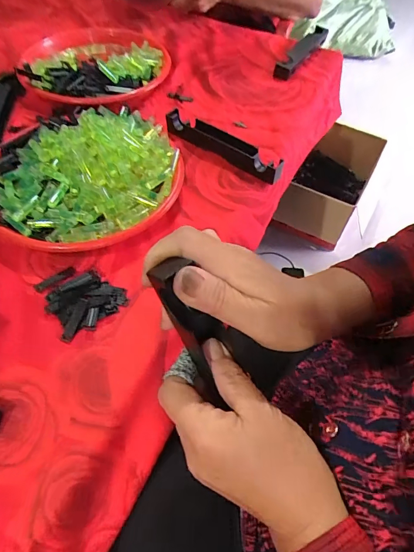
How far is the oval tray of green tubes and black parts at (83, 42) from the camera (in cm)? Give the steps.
Opposite edges: (17, 67), (171, 67)
Real span ≈ 26.1 cm
Apparent span = 171 - 17 = 154 px
Focal length ≈ 380 px
Depth = focal length × real span / apparent span = 380 × 26.1 / 154 = 64.4 cm
